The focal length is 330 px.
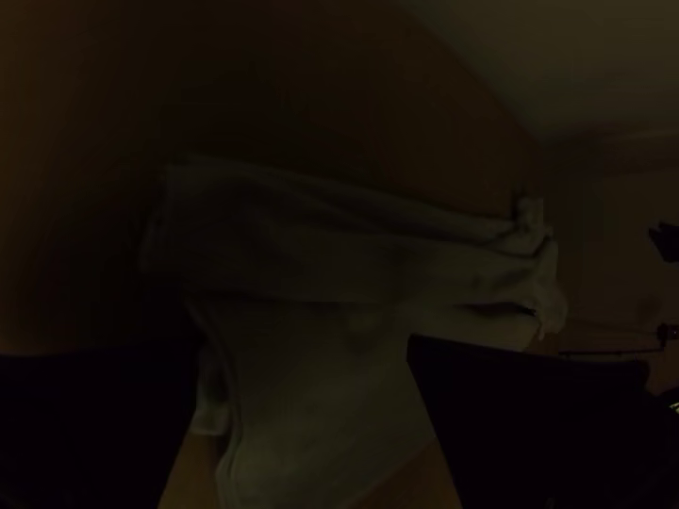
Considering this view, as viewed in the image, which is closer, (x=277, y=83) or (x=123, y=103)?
(x=123, y=103)

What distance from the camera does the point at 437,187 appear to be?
0.789 feet

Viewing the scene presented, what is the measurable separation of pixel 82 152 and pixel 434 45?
34.8 centimetres

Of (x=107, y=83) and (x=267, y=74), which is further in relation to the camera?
(x=267, y=74)

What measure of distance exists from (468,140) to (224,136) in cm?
27.4

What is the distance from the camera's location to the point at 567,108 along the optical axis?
0.60 meters

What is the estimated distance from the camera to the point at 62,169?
2.98 inches

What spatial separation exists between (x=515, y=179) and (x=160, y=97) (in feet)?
1.62

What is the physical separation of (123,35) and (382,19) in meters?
0.21

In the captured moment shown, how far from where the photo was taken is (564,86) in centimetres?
49.7

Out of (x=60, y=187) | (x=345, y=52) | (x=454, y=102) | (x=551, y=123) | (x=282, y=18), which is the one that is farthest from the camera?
(x=551, y=123)

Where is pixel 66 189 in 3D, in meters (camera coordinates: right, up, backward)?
(-0.088, 0.022, -0.077)

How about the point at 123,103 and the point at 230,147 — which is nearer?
the point at 123,103

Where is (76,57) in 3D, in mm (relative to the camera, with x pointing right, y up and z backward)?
(-96, 75, -74)

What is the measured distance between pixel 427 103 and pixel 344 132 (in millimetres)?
126

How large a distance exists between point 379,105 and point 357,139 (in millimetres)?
41

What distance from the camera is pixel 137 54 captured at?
0.09m

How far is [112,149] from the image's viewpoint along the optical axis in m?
0.09

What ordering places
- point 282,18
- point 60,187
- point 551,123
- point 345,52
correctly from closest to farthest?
point 60,187, point 282,18, point 345,52, point 551,123

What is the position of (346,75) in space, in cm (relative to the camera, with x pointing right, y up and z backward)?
(0.6, 11.0, -17.9)

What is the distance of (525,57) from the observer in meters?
0.41

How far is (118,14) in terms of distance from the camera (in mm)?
84

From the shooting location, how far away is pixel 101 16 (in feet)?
0.26
